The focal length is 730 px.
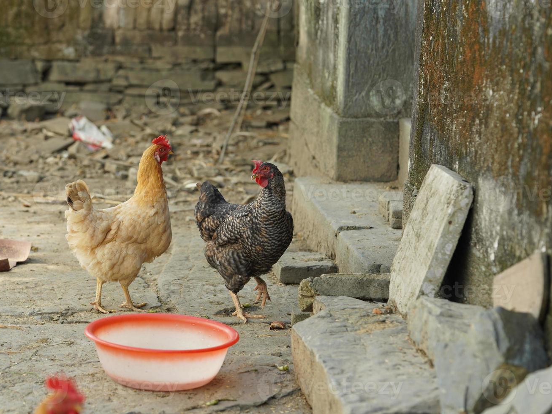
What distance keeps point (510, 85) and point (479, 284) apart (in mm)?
776

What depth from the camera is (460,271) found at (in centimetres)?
309

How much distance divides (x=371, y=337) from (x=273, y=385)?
522 millimetres

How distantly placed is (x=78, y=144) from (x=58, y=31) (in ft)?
6.76

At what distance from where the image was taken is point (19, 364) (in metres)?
3.29

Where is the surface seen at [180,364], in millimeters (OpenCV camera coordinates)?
(-386, 638, 2949)

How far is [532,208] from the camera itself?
249cm

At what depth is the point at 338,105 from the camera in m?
5.71

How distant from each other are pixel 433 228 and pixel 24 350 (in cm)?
200

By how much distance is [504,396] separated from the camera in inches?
90.3

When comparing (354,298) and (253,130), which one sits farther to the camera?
(253,130)

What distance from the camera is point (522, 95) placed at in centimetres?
256

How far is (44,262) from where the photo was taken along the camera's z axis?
5030 mm

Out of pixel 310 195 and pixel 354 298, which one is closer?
pixel 354 298

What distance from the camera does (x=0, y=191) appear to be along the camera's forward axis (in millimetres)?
6934

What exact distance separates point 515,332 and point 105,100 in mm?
8261

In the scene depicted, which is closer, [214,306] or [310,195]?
[214,306]

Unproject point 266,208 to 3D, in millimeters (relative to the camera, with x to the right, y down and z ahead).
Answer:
(-51, 8, 3981)

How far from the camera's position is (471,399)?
229 cm

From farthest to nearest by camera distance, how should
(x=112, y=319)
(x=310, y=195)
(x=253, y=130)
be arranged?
(x=253, y=130), (x=310, y=195), (x=112, y=319)

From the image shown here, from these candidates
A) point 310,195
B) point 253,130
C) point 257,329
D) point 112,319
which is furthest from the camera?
point 253,130

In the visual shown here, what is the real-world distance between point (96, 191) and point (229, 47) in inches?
139

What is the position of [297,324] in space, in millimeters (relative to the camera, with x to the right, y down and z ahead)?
(91, 500, 3115)
